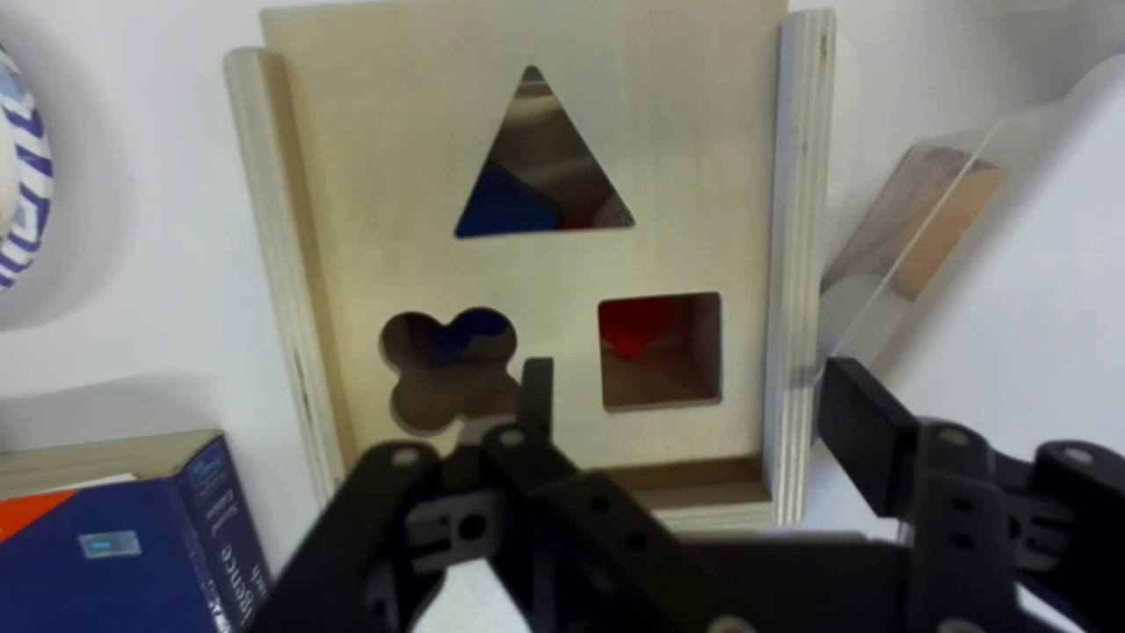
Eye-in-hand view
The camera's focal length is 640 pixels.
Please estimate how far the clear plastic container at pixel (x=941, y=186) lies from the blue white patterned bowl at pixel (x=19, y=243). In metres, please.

0.376 m.

